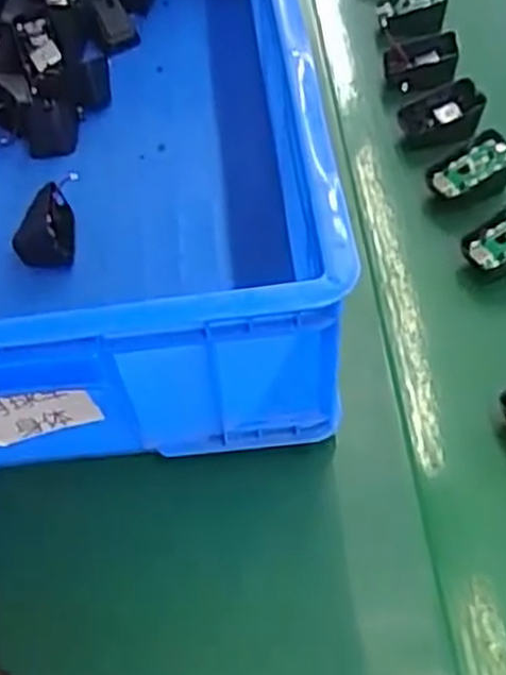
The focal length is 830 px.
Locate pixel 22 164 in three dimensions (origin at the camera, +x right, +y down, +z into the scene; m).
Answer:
(-0.215, -0.160, 0.768)

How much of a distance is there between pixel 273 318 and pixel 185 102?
45.6 cm

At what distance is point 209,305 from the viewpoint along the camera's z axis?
443mm

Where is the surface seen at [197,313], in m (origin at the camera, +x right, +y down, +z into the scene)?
(-0.031, -0.012, 0.444)

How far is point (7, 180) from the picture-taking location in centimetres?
75.0

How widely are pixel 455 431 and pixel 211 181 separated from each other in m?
0.318

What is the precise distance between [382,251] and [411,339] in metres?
0.094

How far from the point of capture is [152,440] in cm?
54.2

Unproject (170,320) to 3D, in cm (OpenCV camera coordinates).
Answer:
(-4.6, -0.9, 44.9)

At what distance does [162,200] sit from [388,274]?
21.9 cm

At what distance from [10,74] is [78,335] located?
48.9 cm

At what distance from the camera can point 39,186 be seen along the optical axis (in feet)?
2.335

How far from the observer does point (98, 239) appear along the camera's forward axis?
702mm

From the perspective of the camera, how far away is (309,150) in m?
0.528

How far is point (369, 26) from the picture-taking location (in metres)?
0.931

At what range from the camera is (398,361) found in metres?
0.612

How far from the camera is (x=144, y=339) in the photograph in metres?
0.458

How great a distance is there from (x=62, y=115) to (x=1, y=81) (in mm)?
95
